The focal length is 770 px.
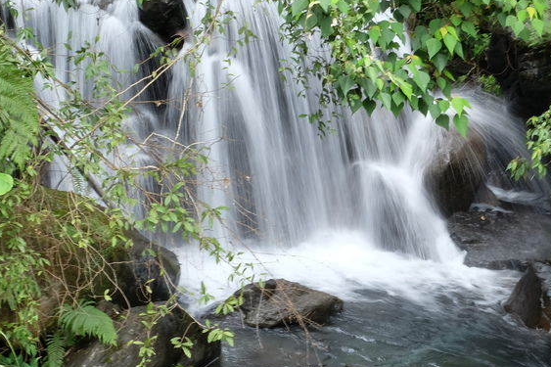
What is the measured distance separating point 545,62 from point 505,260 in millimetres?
2750

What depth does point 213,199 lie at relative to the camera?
923 cm

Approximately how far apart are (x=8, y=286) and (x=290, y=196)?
485cm

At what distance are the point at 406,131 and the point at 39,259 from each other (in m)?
6.42

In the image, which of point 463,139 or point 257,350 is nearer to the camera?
point 257,350

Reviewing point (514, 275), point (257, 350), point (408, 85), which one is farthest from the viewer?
point (514, 275)

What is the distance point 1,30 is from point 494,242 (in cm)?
643

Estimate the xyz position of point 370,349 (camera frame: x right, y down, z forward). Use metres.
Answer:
(0.88, 1.54, 7.10)

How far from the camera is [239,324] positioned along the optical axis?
289 inches

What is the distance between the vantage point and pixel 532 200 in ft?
33.6

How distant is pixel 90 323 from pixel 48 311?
42 cm

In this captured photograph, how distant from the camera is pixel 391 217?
985 cm

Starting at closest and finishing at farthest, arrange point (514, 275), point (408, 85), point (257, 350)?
point (408, 85) < point (257, 350) < point (514, 275)

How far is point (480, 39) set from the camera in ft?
32.8

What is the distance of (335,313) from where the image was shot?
7747 mm

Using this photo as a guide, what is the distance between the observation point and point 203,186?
927 centimetres

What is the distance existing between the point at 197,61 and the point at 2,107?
1.59 meters

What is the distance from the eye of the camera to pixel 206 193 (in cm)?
920

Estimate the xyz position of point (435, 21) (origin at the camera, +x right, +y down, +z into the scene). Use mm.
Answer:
(1120, -1141, 5442)

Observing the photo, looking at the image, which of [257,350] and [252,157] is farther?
[252,157]

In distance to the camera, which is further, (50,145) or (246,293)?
(246,293)

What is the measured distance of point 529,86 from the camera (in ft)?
33.9

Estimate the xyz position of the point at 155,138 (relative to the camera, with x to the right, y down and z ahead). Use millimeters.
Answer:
(-1375, -513, 8750)
